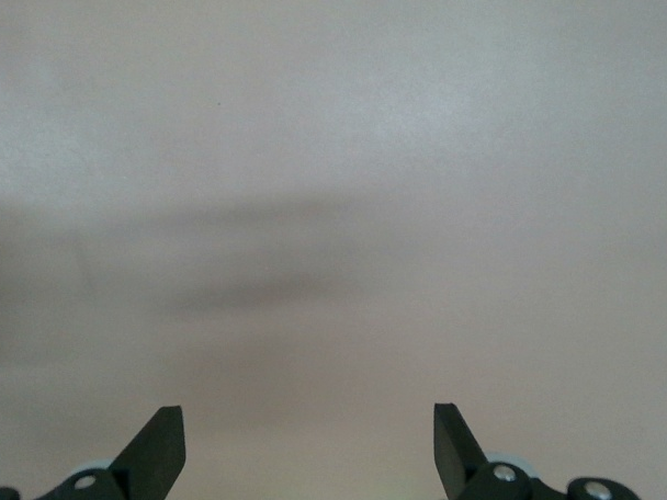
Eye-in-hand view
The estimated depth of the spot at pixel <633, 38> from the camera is 19.3 inches.
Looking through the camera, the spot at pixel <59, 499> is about 3.9 inches away.
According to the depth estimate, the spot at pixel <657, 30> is 19.2 inches from the camera.
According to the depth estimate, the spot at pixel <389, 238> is 22.0 inches from the camera.
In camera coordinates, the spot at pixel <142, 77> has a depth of 20.6 inches.
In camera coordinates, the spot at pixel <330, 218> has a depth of 21.9 inches.
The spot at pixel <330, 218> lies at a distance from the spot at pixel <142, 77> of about 11.5 inches.
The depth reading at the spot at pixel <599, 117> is 20.1 inches.
